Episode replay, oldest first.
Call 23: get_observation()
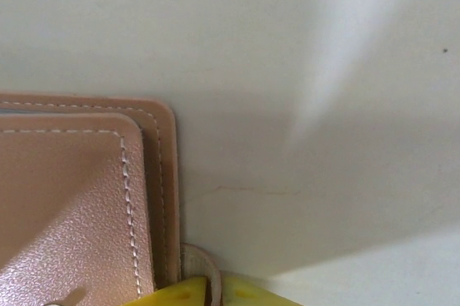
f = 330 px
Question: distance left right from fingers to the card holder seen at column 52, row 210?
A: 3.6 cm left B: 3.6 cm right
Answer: A

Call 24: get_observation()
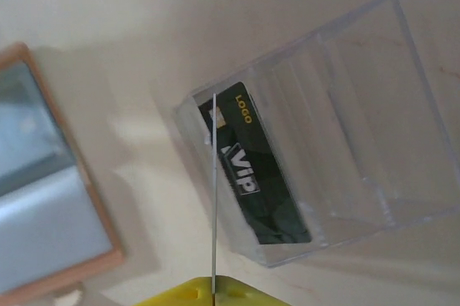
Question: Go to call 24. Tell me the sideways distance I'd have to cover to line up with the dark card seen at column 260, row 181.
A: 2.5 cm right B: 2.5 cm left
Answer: A

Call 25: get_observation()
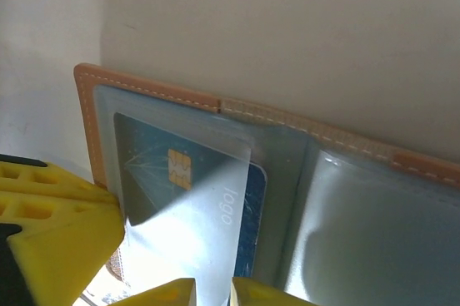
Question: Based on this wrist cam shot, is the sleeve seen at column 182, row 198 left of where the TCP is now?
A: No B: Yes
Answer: B

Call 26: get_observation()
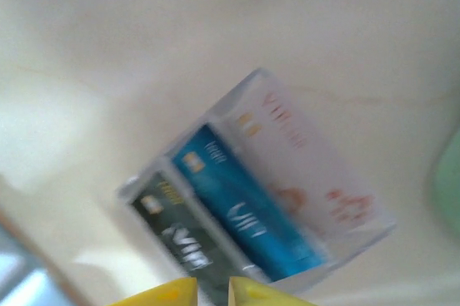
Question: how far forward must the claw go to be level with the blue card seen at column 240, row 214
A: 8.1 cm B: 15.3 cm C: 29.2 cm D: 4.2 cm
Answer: A

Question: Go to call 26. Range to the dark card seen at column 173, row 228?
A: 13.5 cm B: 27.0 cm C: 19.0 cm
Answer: C

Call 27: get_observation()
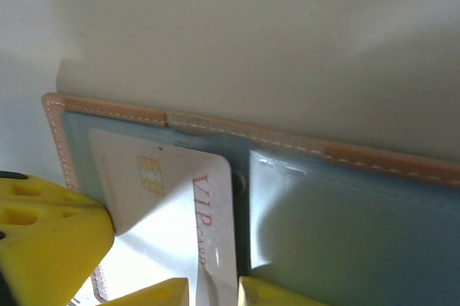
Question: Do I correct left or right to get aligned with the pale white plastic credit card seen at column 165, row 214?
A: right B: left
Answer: B

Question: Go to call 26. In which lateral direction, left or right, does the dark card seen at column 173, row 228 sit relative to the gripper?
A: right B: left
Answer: B

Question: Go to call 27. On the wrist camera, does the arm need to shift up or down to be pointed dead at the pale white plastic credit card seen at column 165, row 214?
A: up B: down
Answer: A

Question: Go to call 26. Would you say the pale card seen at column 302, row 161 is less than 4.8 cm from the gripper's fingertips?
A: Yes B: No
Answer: B

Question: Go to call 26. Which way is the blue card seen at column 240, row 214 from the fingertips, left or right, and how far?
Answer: 1.5 cm right.

